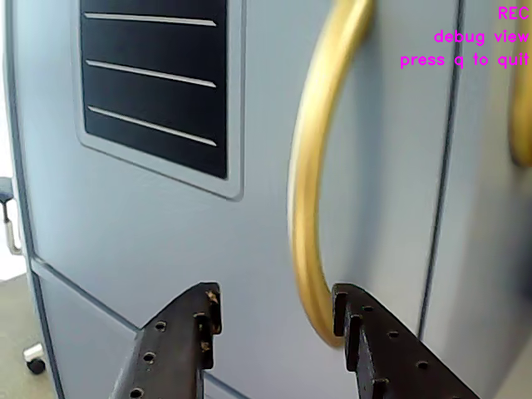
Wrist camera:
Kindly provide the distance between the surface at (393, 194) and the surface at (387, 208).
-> 0.7 cm
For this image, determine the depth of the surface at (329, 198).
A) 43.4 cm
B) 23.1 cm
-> B
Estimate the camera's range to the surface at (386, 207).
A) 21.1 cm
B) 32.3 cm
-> A
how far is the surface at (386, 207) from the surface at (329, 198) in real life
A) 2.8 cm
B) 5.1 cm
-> A
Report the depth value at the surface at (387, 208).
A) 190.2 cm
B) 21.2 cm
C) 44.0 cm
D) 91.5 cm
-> B
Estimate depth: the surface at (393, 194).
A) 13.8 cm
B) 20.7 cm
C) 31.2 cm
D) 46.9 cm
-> B
